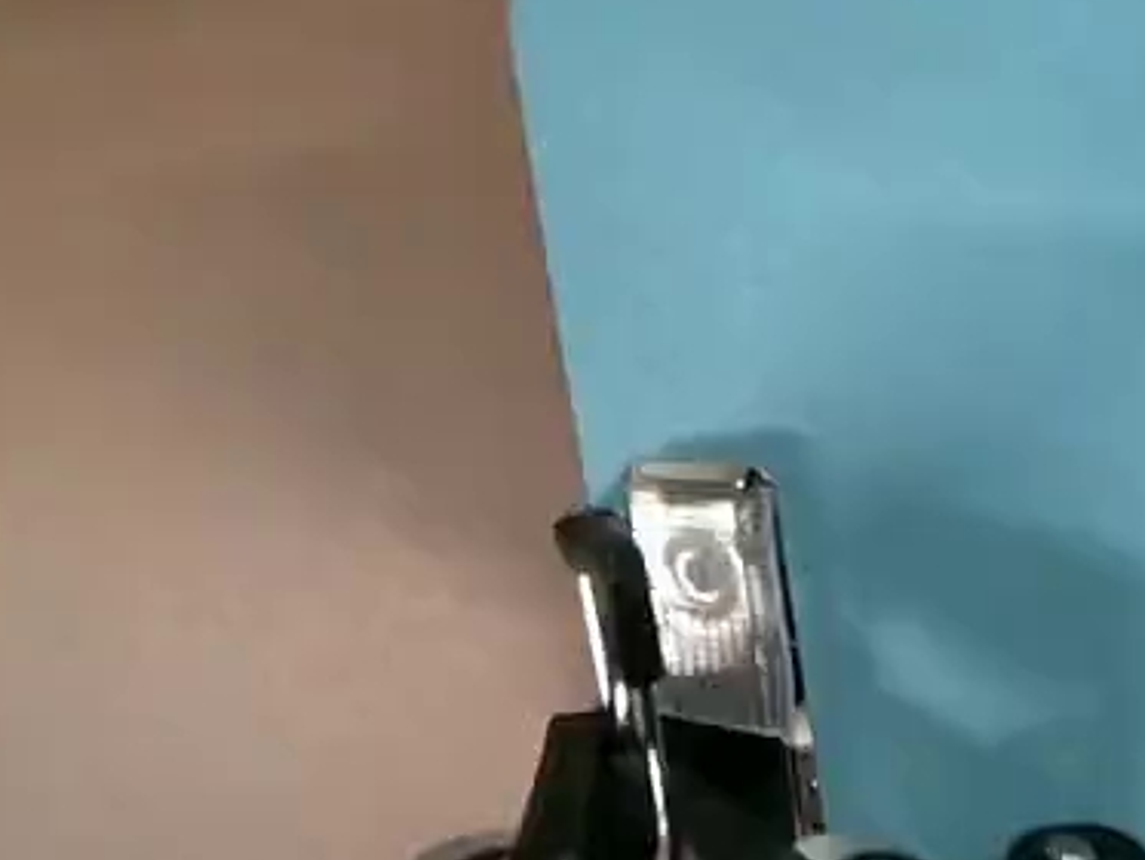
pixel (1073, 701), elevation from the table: 0 mm
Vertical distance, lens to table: 133 mm
